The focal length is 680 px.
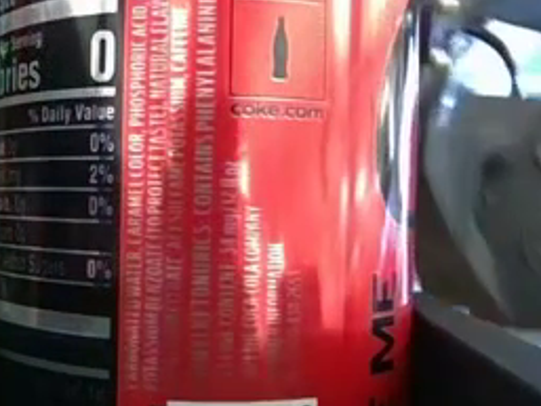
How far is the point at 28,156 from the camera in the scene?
8.2cm

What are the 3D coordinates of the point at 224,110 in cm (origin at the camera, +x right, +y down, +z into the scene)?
(-0.6, -1.1, 7.9)

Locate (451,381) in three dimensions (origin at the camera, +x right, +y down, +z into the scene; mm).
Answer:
(23, 23, 93)

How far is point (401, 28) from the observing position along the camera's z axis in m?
0.09

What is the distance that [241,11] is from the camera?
7.9 centimetres

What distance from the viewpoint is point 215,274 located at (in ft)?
0.26

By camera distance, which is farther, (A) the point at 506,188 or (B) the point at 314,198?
(A) the point at 506,188

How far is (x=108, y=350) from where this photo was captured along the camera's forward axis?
0.08m

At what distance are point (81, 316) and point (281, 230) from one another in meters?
0.03

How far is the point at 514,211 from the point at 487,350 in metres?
0.12

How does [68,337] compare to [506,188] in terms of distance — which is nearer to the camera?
[68,337]

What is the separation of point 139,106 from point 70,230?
0.02 metres

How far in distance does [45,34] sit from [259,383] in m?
0.05

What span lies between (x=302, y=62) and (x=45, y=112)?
3.1 centimetres

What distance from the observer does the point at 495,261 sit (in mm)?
194

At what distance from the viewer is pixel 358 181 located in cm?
8.6

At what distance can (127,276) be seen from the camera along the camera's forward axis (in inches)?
3.04

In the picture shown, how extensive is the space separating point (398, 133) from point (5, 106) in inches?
2.01

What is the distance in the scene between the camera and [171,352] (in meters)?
0.08

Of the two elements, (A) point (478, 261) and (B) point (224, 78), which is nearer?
(B) point (224, 78)

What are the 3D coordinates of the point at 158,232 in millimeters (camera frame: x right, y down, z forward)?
(-13, 3, 77)
